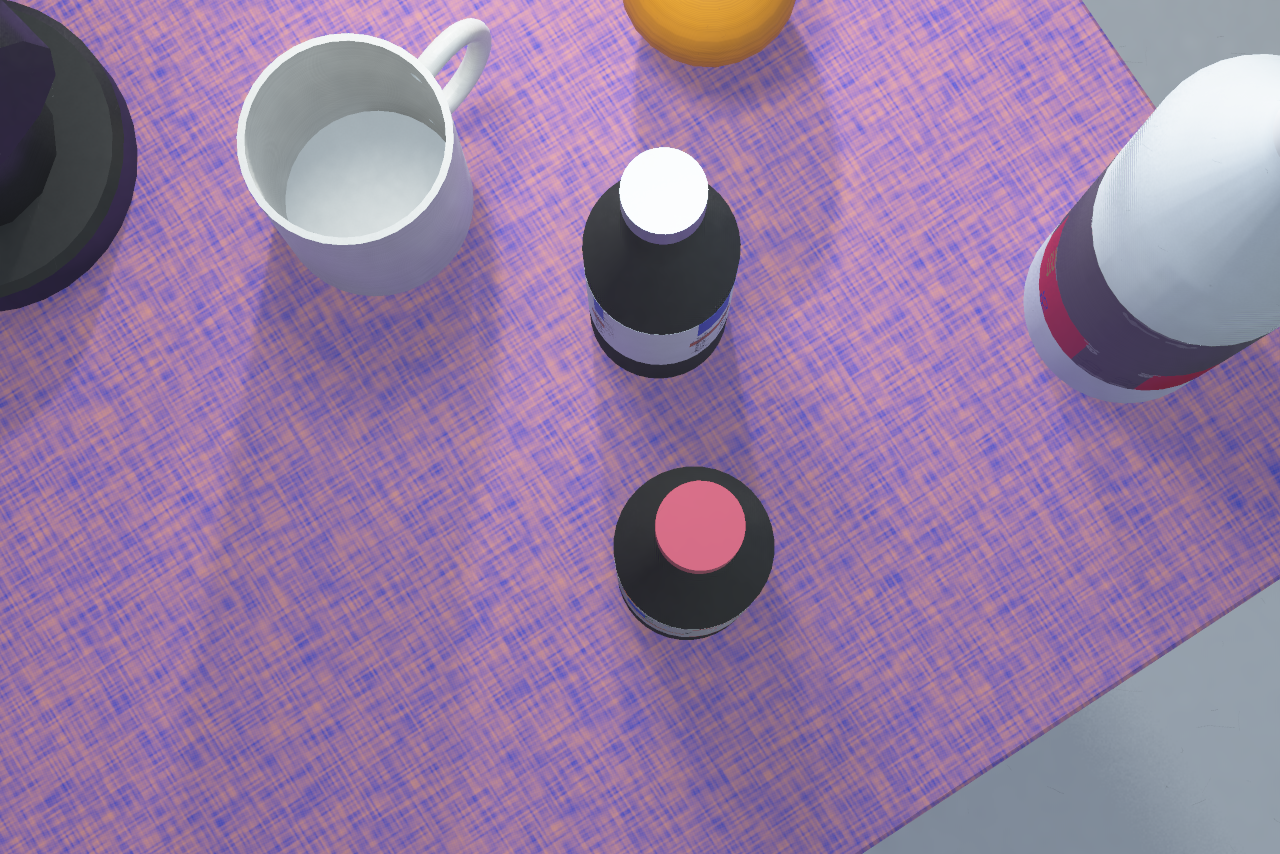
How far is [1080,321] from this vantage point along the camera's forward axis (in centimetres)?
91.8

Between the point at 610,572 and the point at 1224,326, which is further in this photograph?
the point at 610,572

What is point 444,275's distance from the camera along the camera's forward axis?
101.3 cm

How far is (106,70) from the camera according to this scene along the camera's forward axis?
1.008 m

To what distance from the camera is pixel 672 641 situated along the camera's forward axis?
39.11 inches

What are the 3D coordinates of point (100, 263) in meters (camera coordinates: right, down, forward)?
(-0.236, -0.072, 1.014)

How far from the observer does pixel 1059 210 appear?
1.017 meters

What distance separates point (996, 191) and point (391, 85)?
0.268 meters

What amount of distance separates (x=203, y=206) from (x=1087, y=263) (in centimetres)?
39.0

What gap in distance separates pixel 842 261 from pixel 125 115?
318 mm

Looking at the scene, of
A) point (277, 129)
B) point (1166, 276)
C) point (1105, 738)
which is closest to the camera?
point (1166, 276)

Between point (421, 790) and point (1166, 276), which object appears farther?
point (421, 790)

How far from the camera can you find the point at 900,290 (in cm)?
101.3

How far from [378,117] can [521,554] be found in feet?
0.664

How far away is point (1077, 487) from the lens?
1.002 meters

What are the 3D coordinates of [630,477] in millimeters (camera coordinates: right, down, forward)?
(-4, 22, 1002)

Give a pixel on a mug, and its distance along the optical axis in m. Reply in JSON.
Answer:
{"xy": [364, 156], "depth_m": 1.016}

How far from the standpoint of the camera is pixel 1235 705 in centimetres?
164.0
